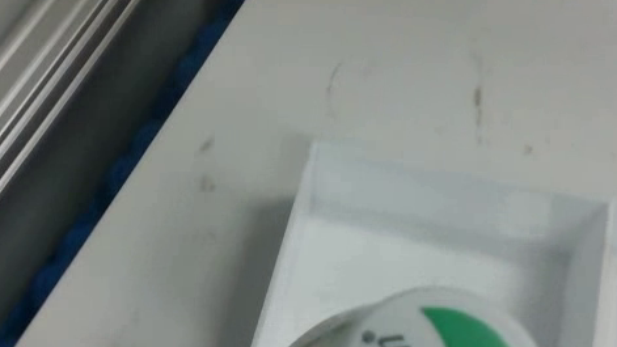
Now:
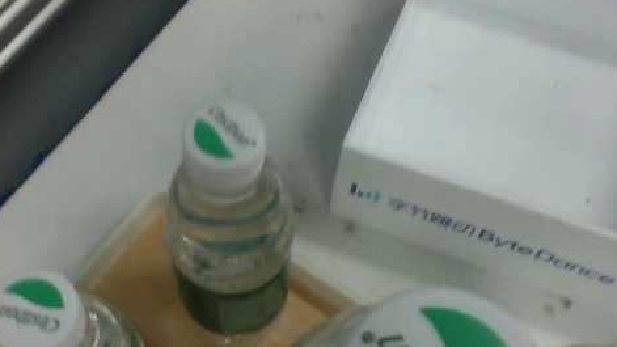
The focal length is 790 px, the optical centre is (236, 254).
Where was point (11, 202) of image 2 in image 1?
out of view
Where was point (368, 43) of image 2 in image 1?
[261, 256]
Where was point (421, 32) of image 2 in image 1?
[307, 239]
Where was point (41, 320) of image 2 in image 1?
out of view
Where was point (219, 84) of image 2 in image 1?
[128, 315]
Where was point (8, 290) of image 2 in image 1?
out of view
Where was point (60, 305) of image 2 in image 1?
out of view
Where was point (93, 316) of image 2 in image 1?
out of view
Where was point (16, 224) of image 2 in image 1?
out of view
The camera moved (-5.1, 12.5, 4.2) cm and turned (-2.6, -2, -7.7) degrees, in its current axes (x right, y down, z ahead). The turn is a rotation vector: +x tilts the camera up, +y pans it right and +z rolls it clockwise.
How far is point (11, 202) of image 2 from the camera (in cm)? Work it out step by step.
Match in image 1: out of view, so can't triangulate
Depth ~ 50.7 cm
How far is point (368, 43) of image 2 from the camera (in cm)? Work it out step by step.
Match in image 1: (261, 256)
Lens distortion: small
Corrected for the turn = (261, 256) rotated by (2.6, 2, 7.7) degrees = (291, 225)
Shift in y = 225 - 43 = 182 px
Pixels from centre = 225 - 254 = -29 px
Depth = (focal length * move down - pixels from centre * move ahead) / shift = (790 * 12.5 - (-29) * 4.2) / 182 = (9875 - (-121.8)) / 182 = 9996.8 / 182 = 54.9 cm
